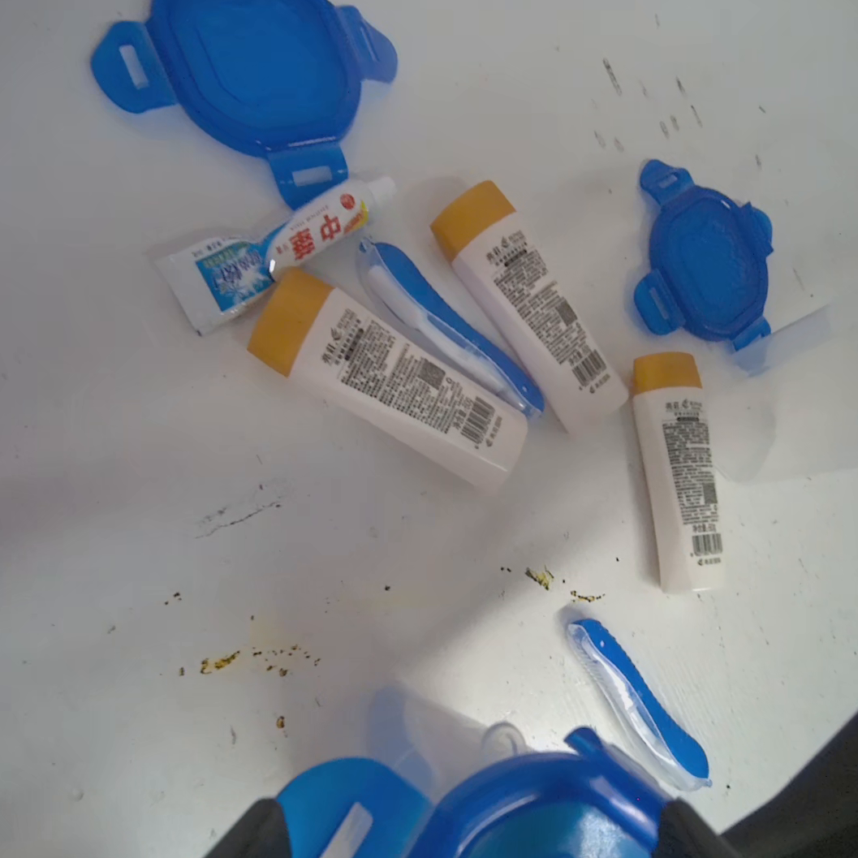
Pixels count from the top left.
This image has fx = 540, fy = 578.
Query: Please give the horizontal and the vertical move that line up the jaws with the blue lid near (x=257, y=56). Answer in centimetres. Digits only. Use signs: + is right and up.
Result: [-8.3, +14.5]
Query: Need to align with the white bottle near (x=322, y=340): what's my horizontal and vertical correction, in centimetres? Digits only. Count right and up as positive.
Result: [-5.1, +4.4]
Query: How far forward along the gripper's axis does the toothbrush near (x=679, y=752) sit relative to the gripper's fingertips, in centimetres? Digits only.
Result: 13.5
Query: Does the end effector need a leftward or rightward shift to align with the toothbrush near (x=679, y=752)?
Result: right
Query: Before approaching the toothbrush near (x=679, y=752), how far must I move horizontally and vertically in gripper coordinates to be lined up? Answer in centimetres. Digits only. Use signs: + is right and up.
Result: [+11.7, -14.4]
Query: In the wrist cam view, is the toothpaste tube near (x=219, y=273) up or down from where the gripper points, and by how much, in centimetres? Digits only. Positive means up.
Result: +6.7
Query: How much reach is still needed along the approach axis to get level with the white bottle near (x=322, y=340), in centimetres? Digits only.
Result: 16.4
